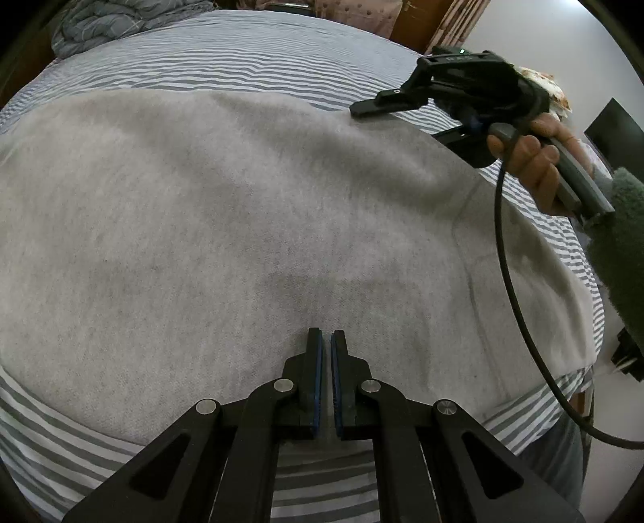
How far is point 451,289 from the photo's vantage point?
147 millimetres

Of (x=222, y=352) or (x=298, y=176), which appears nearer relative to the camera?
(x=222, y=352)

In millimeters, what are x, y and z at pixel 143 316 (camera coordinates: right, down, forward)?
(-92, 22, 100)

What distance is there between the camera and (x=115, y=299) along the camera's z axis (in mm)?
96

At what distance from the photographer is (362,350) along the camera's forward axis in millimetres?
118

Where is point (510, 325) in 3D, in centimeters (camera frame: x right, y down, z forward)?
(13.8, 3.9, 14.2)

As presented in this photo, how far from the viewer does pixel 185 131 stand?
143 millimetres

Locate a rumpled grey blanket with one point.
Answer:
(121, 20)

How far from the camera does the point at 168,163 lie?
13.4cm

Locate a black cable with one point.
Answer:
[506, 273]

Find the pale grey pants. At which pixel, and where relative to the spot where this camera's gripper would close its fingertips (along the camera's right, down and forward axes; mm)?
[249, 225], offset (-41, -61, 1)

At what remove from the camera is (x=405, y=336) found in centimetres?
12.7

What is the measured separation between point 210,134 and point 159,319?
131 mm

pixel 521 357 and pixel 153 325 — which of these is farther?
pixel 521 357

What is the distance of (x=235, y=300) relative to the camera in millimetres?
117

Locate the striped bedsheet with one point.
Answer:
(226,61)

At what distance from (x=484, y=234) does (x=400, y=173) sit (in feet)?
0.28

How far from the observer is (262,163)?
14.7 cm

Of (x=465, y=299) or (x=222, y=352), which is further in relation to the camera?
(x=465, y=299)

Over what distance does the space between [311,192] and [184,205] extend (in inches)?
3.14

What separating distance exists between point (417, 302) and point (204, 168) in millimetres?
157
